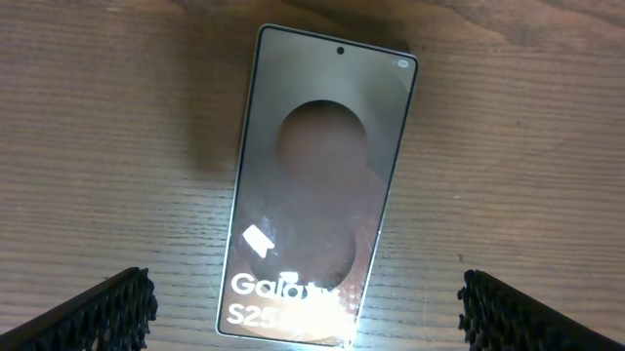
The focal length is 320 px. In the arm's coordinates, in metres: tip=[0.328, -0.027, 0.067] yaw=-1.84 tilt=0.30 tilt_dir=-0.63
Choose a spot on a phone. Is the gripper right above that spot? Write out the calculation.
Phone: pixel (333, 84)
Spot straight below the gripper: (298, 217)
Error right in the picture ≈ 0.017 m
Error up in the picture ≈ 0.067 m
Picture right, in the arm's axes = (cos(yaw), sin(yaw)) = (cos(-1.84), sin(-1.84)) = (-0.266, -0.964)
Picture up, in the arm's axes = (-sin(yaw), cos(yaw)) = (0.964, -0.266)
Move = error right × picture right + error up × picture up = 0.017 × (-0.266, -0.964) + 0.067 × (0.964, -0.266) = (0.060, -0.034) m
Goal = tip + move = (0.328, -0.027) + (0.060, -0.034) = (0.388, -0.061) m
Distance to move = √(0.060² + (-0.034)²) = 0.069 m
Lined up (within 0.02 m)? 0.069 ≥ 0.02, so no
